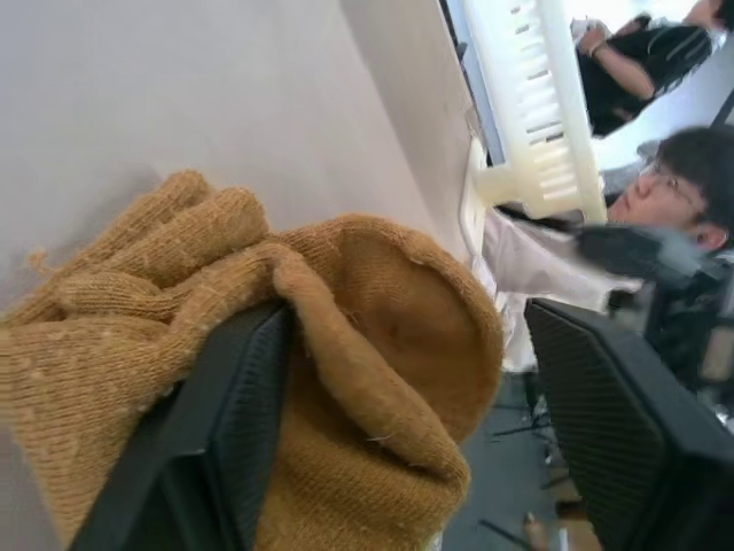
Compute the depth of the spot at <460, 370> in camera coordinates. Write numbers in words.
Twelve centimetres.
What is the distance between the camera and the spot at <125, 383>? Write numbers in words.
Seven centimetres.
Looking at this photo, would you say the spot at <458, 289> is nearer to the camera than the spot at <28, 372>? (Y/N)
N.
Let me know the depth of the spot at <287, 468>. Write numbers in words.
Nine centimetres.
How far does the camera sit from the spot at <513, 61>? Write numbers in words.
Twenty-five centimetres.
